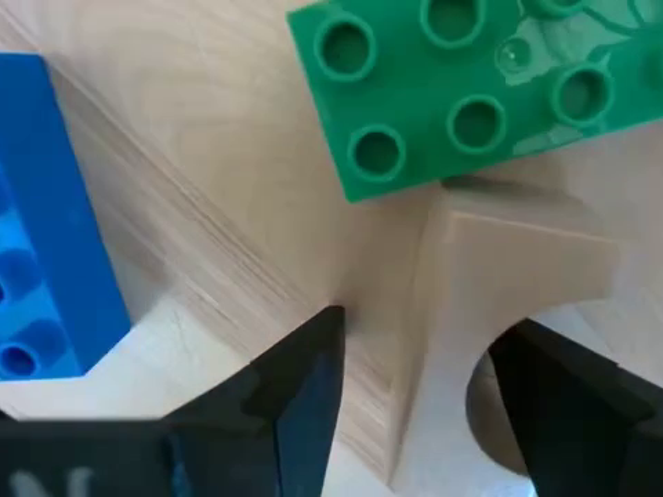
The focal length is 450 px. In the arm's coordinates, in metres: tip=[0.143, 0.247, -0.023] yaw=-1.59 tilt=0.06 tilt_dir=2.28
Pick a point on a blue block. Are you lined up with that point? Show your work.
Blue block: at (4, 256)
Going straight down, the gripper lands at: (426, 320)
Error right in the image ~ -0.082 m
Error up in the image ~ 0.024 m
Image right, in the arm's axes = (cos(yaw), sin(yaw)) = (cos(-1.59), sin(-1.59)) = (-0.019, -1.000)
Image up, in the arm's axes = (-sin(yaw), cos(yaw)) = (1.000, -0.019)
Move = error right * image right + error up * image up = -0.082 * (-0.019, -1.000) + 0.024 * (1.000, -0.019) = (0.026, 0.082) m
Goal = tip + move = (0.143, 0.247) + (0.026, 0.082) = (0.169, 0.329) m
Distance to move = sqrt(0.026**2 + 0.082**2) = 0.086 m
Lined up (within 0.02 m)? 0.086 >= 0.02, so no
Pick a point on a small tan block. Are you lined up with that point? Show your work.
Small tan block: at (508, 262)
Going straight down, the gripper lands at: (426, 320)
Error right in the image ~ 0.012 m
Error up in the image ~ 0.027 m
Image right, in the arm's axes = (cos(yaw), sin(yaw)) = (cos(-1.59), sin(-1.59)) = (-0.019, -1.000)
Image up, in the arm's axes = (-sin(yaw), cos(yaw)) = (1.000, -0.019)
Move = error right * image right + error up * image up = 0.012 * (-0.019, -1.000) + 0.027 * (1.000, -0.019) = (0.027, -0.013) m
Goal = tip + move = (0.143, 0.247) + (0.027, -0.013) = (0.170, 0.234) m
Distance to move = sqrt(0.027**2 + (-0.013)**2) = 0.030 m
Lined up (within 0.02 m)? 0.030 >= 0.02, so no
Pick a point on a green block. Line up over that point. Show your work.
Green block: at (508, 84)
Going straight down, the gripper lands at: (426, 320)
Error right in the image ~ 0.010 m
Error up in the image ~ 0.056 m
Image right, in the arm's axes = (cos(yaw), sin(yaw)) = (cos(-1.59), sin(-1.59)) = (-0.019, -1.000)
Image up, in the arm's axes = (-sin(yaw), cos(yaw)) = (1.000, -0.019)
Move = error right * image right + error up * image up = 0.010 * (-0.019, -1.000) + 0.056 * (1.000, -0.019) = (0.056, -0.011) m
Goal = tip + move = (0.143, 0.247) + (0.056, -0.011) = (0.199, 0.236) m
Distance to move = sqrt(0.056**2 + (-0.011)**2) = 0.057 m
Already lined up (within 0.02 m)? 0.057 >= 0.02, so no
